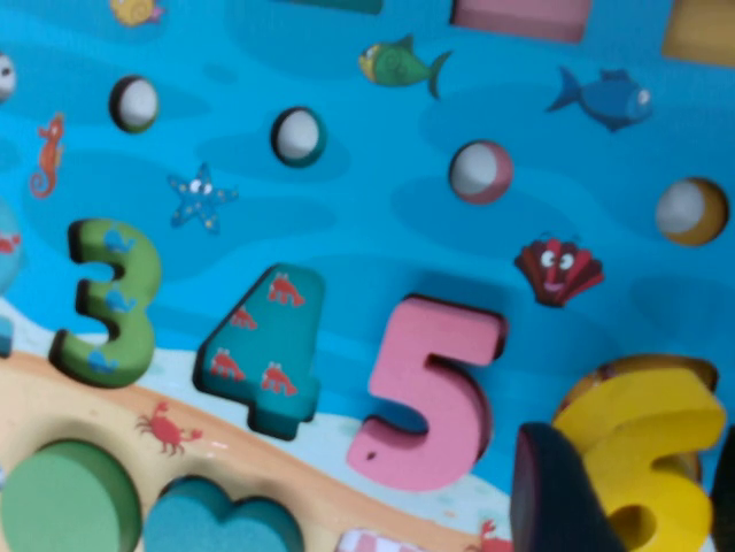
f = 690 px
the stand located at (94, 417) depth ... Stand not visible.
